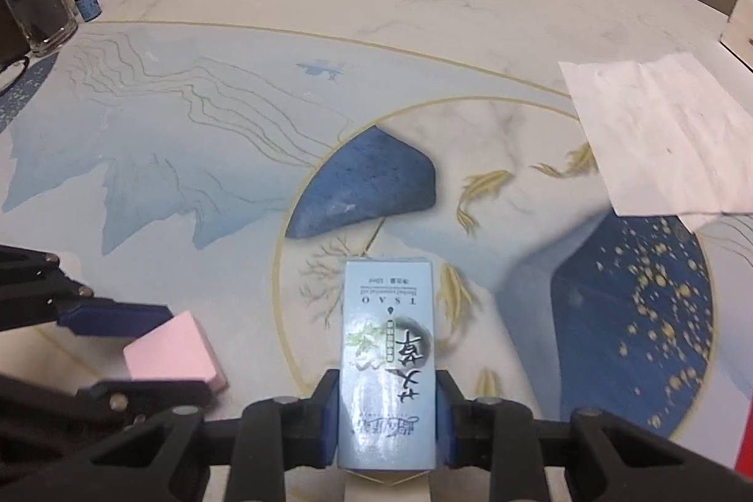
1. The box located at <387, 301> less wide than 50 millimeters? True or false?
true
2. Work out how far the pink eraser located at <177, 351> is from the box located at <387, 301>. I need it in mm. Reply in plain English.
distance from the pink eraser located at <177, 351> to the box located at <387, 301> is roughly 119 millimeters
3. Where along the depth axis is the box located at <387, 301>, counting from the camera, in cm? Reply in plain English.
The range from the camera to the box located at <387, 301> is 13.9 centimeters.
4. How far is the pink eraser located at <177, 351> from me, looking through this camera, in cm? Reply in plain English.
From the viewpoint of this photo, the pink eraser located at <177, 351> is 19.9 centimeters away.
